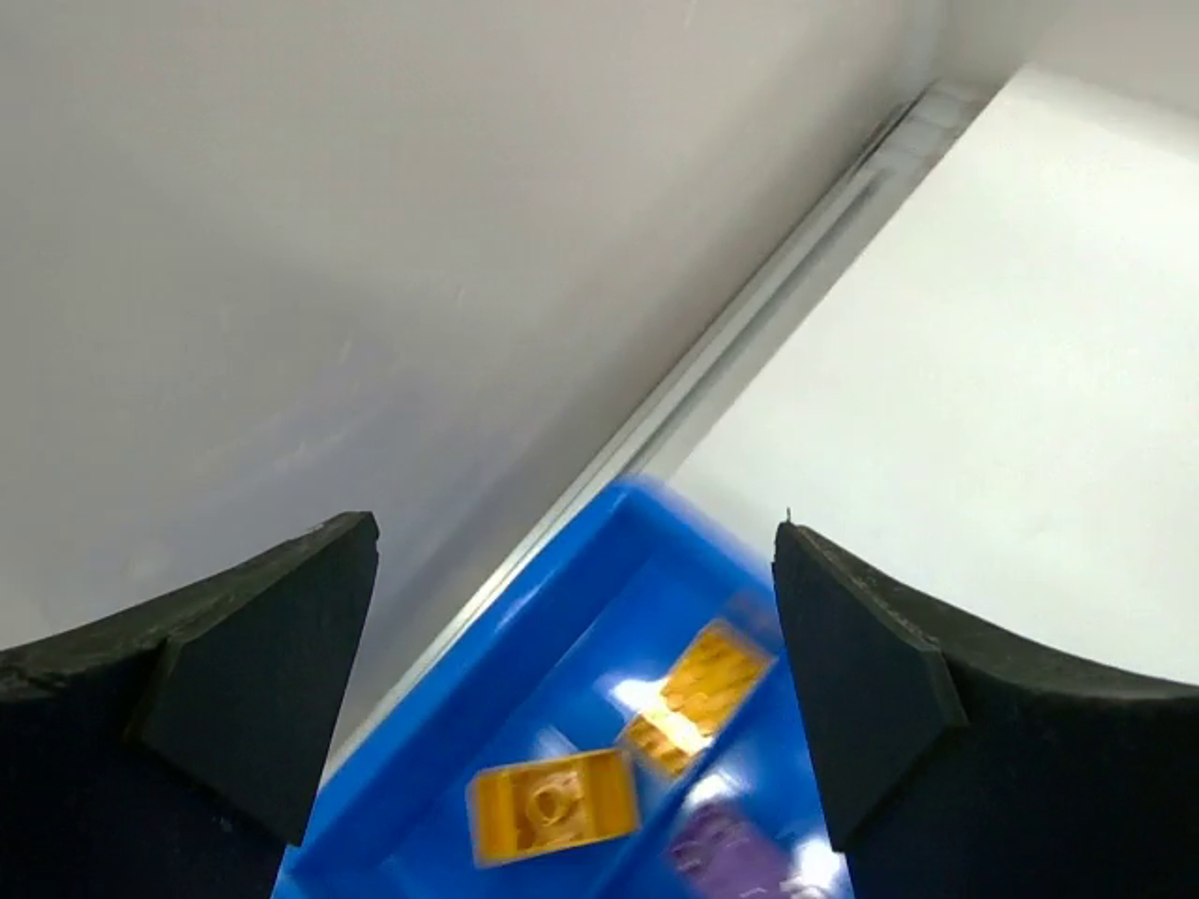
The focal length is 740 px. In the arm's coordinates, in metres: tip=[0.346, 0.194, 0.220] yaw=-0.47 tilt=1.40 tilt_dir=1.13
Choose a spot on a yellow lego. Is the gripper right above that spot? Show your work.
Yellow lego: pixel (572, 800)
Spot straight below the gripper: (648, 708)
Offset right in the image ≈ -0.028 m
Offset up in the image ≈ -0.037 m
Image right, in the arm's axes = (cos(yaw), sin(yaw)) = (cos(-0.47), sin(-0.47)) = (0.892, -0.453)
Image up, in the arm's axes = (-sin(yaw), cos(yaw)) = (0.453, 0.892)
Move = offset right · image right + offset up · image up = -0.028 · (0.892, -0.453) + (-0.037) · (0.453, 0.892) = (-0.042, -0.020) m
New position = tip + move = (0.346, 0.194) + (-0.042, -0.020) = (0.304, 0.174) m
Length of the move = √((-0.042)² + (-0.020)²) = 0.047 m
Lined up (within 0.02 m)? 0.047 ≥ 0.02, so no
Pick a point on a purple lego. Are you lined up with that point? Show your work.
Purple lego: pixel (722, 853)
Spot straight below the gripper: (648, 708)
Offset right in the image ≈ 0.027 m
Offset up in the image ≈ -0.053 m
Image right, in the arm's axes = (cos(yaw), sin(yaw)) = (cos(-0.47), sin(-0.47)) = (0.892, -0.453)
Image up, in the arm's axes = (-sin(yaw), cos(yaw)) = (0.453, 0.892)
Move = offset right · image right + offset up · image up = 0.027 · (0.892, -0.453) + (-0.053) · (0.453, 0.892) = (0.000, -0.060) m
New position = tip + move = (0.346, 0.194) + (0.000, -0.060) = (0.346, 0.134) m
Length of the move = √(0.000² + (-0.060)²) = 0.060 m
Lined up (within 0.02 m)? 0.060 ≥ 0.02, so no
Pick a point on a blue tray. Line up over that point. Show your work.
Blue tray: pixel (544, 678)
Spot straight below the gripper: (648, 708)
Offset right in the image ≈ -0.049 m
Offset up in the image ≈ 0.017 m
Image right, in the arm's axes = (cos(yaw), sin(yaw)) = (cos(-0.47), sin(-0.47)) = (0.892, -0.453)
Image up, in the arm's axes = (-sin(yaw), cos(yaw)) = (0.453, 0.892)
Move = offset right · image right + offset up · image up = -0.049 · (0.892, -0.453) + 0.017 · (0.453, 0.892) = (-0.036, 0.037) m
New position = tip + move = (0.346, 0.194) + (-0.036, 0.037) = (0.310, 0.231) m
Length of the move = √((-0.036)² + 0.037²) = 0.052 m
Lined up before the move (within 0.02 m)? 0.052 ≥ 0.02, so no
